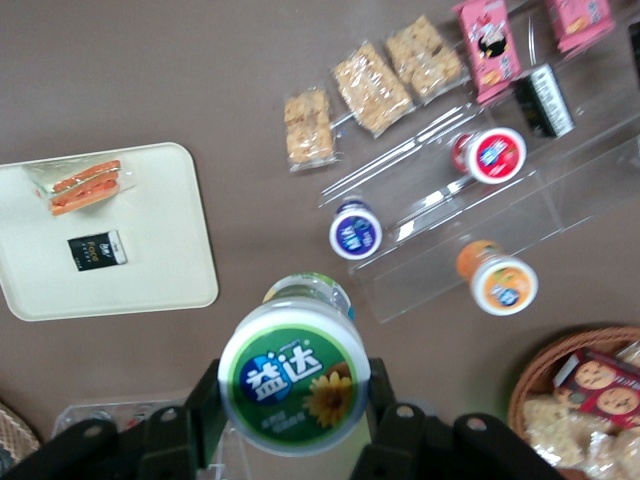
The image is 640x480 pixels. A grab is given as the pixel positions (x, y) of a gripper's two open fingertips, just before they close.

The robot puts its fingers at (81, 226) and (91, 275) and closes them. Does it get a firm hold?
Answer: Yes

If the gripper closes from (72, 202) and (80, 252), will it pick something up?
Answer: No

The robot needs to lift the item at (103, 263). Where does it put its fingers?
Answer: [[93, 227], [107, 270]]

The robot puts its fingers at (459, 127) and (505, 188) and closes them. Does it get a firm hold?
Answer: Yes

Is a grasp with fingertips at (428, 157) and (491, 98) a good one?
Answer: No

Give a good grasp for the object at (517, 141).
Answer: [[481, 190], [493, 120]]

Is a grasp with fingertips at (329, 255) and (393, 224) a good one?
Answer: Yes

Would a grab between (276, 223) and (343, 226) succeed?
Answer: No

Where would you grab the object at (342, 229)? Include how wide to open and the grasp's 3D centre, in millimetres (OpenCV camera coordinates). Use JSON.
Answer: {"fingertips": [[323, 230], [389, 229]], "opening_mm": 75, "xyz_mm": [36, -12, 444]}

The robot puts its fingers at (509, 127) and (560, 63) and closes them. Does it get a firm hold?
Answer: Yes

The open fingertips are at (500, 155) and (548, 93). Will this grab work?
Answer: No

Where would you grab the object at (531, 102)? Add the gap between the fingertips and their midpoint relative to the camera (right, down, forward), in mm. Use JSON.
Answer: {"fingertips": [[513, 117], [563, 89]], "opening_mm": 57, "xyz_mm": [236, -151, 421]}

